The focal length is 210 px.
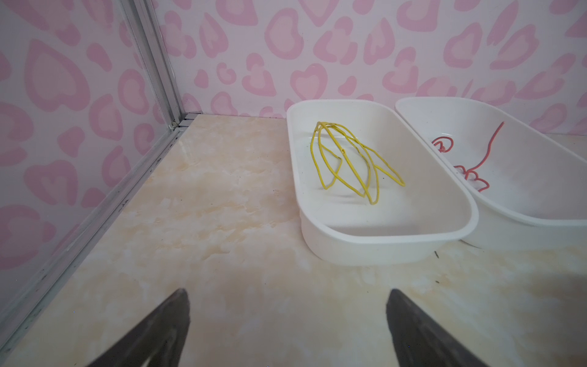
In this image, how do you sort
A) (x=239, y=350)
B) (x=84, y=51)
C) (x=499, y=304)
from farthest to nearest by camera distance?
(x=84, y=51)
(x=499, y=304)
(x=239, y=350)

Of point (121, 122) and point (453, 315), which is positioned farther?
point (121, 122)

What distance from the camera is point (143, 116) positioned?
39.3 cm

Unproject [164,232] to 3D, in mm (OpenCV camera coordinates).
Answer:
(-139, 52, 235)

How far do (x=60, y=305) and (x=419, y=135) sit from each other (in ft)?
1.34

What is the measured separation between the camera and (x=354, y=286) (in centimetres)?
19.7

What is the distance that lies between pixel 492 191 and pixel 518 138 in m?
0.08

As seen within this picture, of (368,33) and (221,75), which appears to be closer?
(368,33)

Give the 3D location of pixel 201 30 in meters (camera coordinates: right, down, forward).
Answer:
(-0.151, -0.259, 0.371)

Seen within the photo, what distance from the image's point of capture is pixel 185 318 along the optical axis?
9.1 cm

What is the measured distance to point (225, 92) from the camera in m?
0.44

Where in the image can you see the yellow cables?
[349, 159]

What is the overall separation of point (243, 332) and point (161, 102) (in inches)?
17.14

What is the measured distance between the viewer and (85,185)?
29.4 centimetres

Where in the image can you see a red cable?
[480, 164]

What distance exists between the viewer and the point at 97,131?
0.31 m

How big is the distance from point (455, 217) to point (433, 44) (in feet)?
1.05

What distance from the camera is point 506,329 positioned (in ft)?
0.57

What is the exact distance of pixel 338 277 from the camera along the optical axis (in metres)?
0.20
